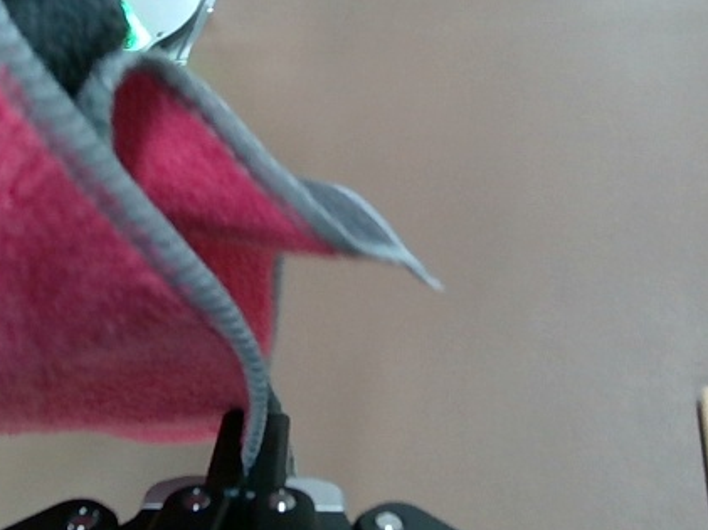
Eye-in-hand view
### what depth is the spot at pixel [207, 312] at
Close to 11.7 cm.

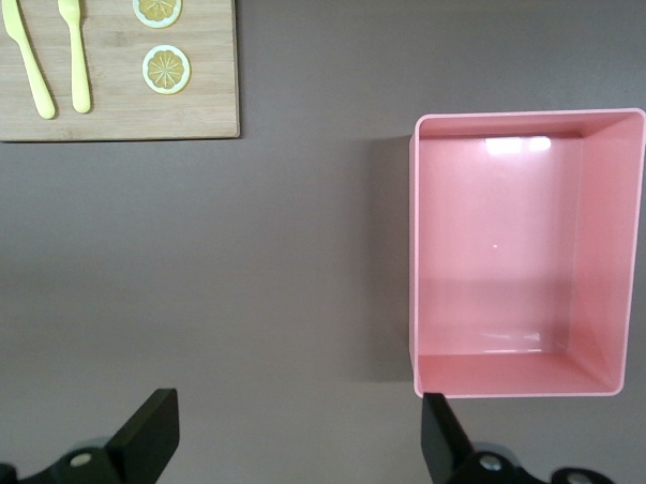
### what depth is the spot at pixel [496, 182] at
Close to 53.1 cm.

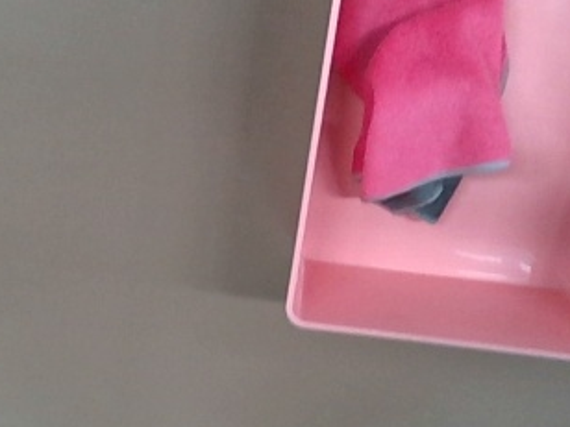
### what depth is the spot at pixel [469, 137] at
Close to 49.4 cm.

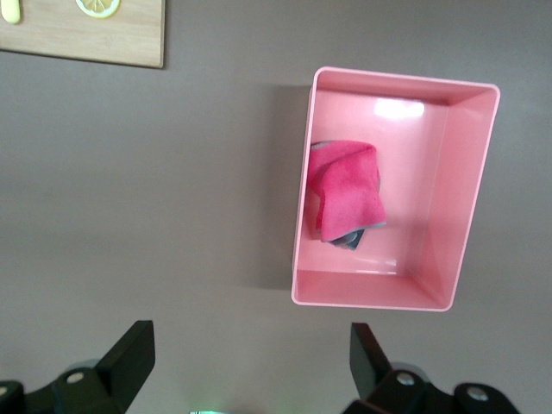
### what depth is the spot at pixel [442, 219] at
Close to 52.1 cm.

